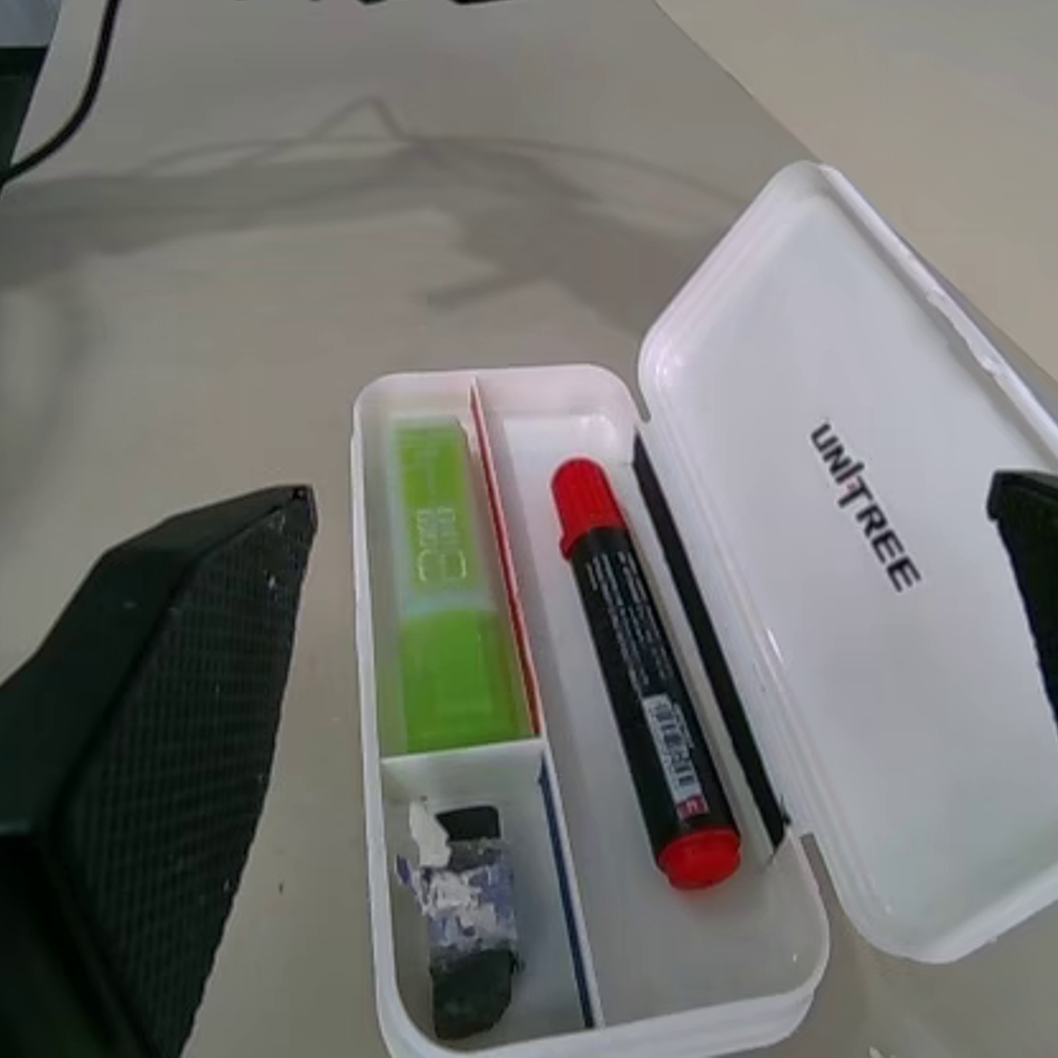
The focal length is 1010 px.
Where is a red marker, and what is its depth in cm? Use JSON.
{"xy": [695, 835], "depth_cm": 20.5}
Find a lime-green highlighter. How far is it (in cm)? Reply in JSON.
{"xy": [456, 649], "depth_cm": 23.9}
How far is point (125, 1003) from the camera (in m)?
0.061
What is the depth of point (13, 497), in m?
0.299
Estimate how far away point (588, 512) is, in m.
0.279
